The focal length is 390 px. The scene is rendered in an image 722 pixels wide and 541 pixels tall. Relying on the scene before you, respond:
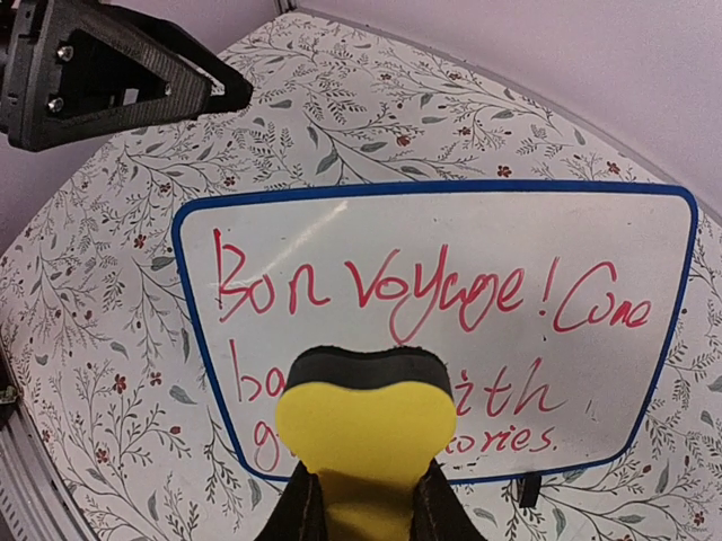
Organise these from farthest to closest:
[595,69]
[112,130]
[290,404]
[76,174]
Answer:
[76,174]
[595,69]
[112,130]
[290,404]

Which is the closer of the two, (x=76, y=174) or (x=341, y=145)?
(x=341, y=145)

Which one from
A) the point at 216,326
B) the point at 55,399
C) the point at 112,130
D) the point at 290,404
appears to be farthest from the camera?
the point at 55,399

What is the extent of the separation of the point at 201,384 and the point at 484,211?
27.7cm

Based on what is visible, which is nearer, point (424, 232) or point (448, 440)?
point (448, 440)

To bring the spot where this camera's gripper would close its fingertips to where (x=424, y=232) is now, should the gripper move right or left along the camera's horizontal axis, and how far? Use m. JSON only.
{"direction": "right", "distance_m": 0.028}

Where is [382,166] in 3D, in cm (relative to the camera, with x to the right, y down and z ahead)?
(2.2, -10.9, 40.1)

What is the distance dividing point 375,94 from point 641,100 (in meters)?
0.34

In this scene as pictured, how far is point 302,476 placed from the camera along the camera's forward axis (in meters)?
0.08

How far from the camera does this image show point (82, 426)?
29.8cm

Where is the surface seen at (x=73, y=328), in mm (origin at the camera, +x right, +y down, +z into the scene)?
(-328, 68, 348)

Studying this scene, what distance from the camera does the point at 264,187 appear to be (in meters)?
0.40

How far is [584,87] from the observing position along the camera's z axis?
0.40 m

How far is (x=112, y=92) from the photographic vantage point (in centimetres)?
13.3

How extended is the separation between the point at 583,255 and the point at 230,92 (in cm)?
21.4

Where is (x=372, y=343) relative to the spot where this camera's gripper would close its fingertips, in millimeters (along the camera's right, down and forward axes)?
(4, -12, 112)

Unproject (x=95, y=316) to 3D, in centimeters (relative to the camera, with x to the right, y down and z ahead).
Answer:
(-29.6, 5.3, 35.2)

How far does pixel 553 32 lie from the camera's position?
0.37 m

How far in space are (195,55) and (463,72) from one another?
1.296ft

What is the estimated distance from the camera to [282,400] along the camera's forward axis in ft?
0.24

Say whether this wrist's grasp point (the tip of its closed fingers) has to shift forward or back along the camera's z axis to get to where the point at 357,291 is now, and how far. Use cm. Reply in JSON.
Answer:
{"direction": "forward", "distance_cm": 10.2}

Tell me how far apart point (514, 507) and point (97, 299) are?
0.46m

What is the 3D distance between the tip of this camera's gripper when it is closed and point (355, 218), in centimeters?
11.7

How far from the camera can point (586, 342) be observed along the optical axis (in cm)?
19.6

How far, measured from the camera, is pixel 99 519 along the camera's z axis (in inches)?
10.07

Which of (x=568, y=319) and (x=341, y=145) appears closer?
(x=568, y=319)

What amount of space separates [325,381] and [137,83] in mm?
153
